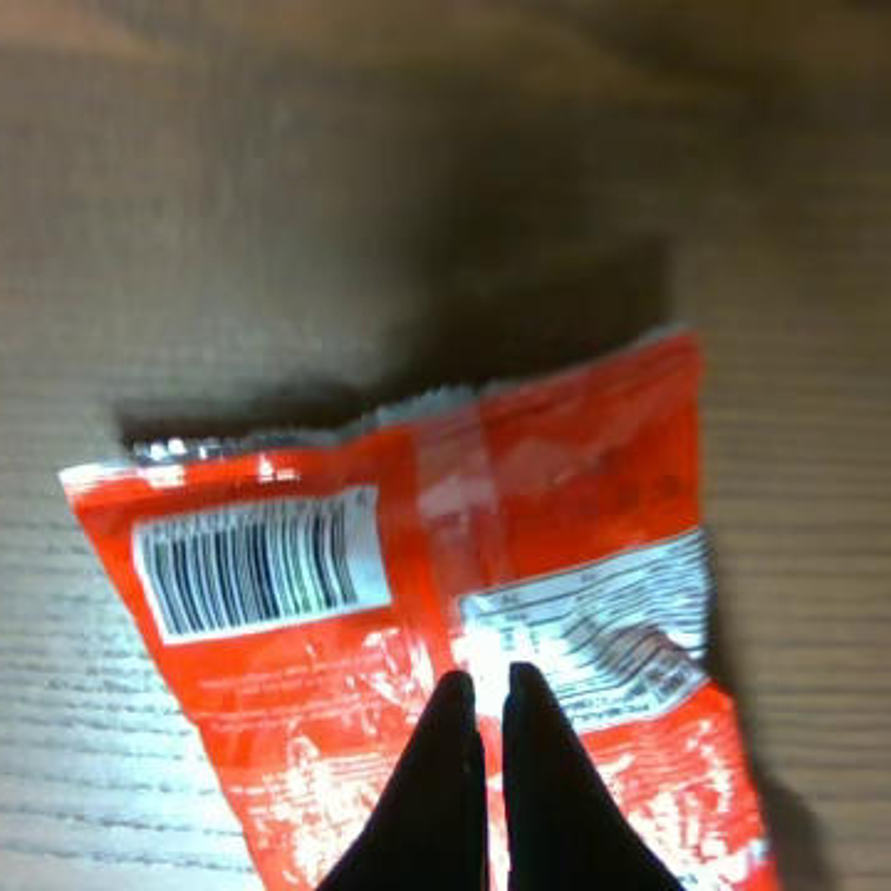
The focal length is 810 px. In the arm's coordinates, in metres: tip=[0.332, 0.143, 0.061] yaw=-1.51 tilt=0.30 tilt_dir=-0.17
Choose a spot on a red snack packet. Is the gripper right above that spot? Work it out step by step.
Red snack packet: pixel (412, 545)
Going straight down, the gripper lands at: (457, 632)
Offset right in the picture ≈ -0.007 m
Offset up in the picture ≈ 0.013 m
Picture right, in the arm's axes = (cos(yaw), sin(yaw)) = (cos(-1.51), sin(-1.51)) = (0.061, -0.998)
Picture up, in the arm's axes = (-sin(yaw), cos(yaw)) = (0.998, 0.061)
Move = offset right * picture right + offset up * picture up = -0.007 * (0.061, -0.998) + 0.013 * (0.998, 0.061) = (0.013, 0.008) m
New position = tip + move = (0.332, 0.143) + (0.013, 0.008) = (0.345, 0.151) m
Distance to move = sqrt(0.013^2 + 0.008^2) = 0.015 m
Lined up (within 0.02 m)? 0.015 < 0.02, so yes
